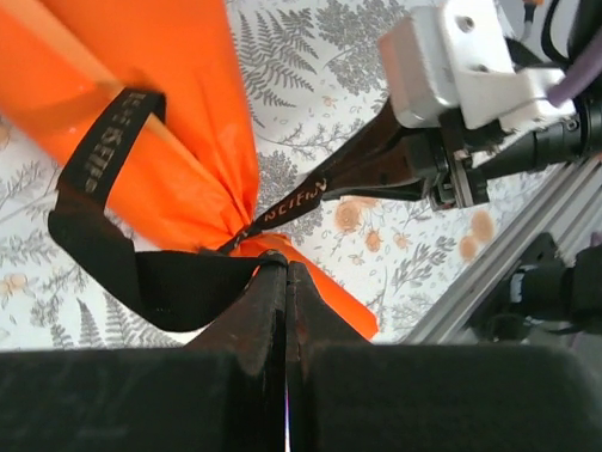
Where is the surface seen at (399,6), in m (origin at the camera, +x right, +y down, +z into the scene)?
(0.116, -0.258, 0.543)

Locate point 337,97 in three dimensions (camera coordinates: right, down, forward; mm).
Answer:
(37, -131, 474)

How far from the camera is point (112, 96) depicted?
30.4cm

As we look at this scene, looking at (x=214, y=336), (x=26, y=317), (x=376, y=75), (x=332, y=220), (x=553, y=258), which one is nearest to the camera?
(x=214, y=336)

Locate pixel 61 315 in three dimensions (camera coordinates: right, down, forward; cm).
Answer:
(-16.5, 6.1, 31.6)

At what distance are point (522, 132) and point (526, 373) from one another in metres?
0.165

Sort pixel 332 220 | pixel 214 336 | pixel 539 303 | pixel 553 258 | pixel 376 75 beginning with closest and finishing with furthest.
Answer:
pixel 214 336
pixel 332 220
pixel 376 75
pixel 539 303
pixel 553 258

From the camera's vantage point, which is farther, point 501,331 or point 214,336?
point 501,331

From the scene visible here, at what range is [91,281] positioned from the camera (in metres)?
0.329

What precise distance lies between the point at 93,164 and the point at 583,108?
26.2cm

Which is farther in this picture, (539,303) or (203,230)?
(539,303)

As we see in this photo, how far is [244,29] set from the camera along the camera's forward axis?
424 mm

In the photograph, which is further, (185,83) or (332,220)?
(332,220)

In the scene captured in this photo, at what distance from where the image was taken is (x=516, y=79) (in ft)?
0.547

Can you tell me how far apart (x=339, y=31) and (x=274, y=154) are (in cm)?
16.7

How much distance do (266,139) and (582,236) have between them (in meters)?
0.522

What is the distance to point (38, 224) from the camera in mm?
315

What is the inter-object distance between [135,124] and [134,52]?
0.194ft

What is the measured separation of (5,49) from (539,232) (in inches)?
24.53

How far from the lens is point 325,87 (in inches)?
18.41

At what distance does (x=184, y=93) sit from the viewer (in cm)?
32.2

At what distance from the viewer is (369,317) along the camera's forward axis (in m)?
0.342

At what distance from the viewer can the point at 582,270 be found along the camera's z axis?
49.6 centimetres
